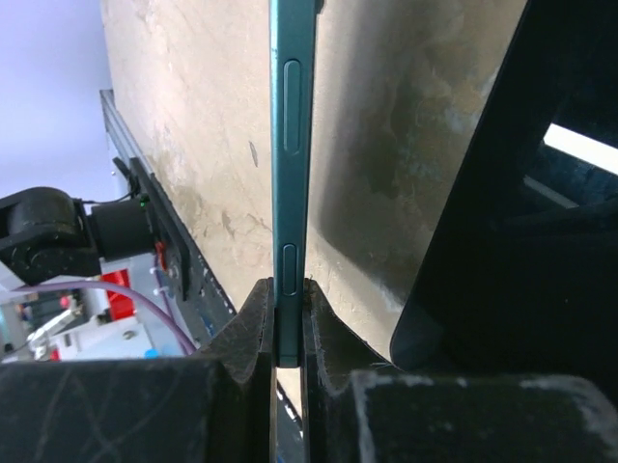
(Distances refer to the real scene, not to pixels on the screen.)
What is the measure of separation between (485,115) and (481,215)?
0.02 meters

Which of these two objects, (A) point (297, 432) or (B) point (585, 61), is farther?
(A) point (297, 432)

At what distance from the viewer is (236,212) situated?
0.27m

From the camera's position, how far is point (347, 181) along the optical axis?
0.16 metres

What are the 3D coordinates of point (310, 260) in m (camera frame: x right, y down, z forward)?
(0.000, 0.014, 0.197)

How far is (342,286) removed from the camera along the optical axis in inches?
7.05

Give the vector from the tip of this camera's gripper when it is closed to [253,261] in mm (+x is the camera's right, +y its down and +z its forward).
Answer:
(-28, -9, 114)

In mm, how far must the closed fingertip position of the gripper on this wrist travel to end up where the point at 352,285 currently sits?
35

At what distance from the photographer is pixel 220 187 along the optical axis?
0.927 feet

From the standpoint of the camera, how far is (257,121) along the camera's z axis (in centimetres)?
21.3

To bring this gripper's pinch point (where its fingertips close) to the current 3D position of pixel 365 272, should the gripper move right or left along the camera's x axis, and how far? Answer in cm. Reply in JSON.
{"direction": "right", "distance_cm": 2.9}

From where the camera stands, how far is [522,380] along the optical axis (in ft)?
0.11

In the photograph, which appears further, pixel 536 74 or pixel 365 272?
pixel 365 272

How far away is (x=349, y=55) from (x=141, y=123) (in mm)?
379

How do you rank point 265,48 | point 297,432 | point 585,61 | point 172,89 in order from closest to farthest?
point 585,61 → point 265,48 → point 297,432 → point 172,89

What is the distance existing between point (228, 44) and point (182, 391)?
0.725ft

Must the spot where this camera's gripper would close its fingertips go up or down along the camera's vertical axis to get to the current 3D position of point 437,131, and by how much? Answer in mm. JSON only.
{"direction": "up", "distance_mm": 56}

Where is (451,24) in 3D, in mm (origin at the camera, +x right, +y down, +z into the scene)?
(36, -52, 107)

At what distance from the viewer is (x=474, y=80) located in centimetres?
10.5

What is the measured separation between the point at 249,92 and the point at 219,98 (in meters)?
0.04

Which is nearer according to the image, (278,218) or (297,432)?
(278,218)

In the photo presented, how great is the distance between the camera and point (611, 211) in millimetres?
79

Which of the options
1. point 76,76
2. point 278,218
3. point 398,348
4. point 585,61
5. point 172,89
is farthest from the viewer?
point 76,76

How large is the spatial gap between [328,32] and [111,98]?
561 mm

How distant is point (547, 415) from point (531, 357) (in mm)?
77

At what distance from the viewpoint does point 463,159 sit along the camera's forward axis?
104 millimetres

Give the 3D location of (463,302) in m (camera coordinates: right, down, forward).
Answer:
(0.042, 0.019, 0.115)
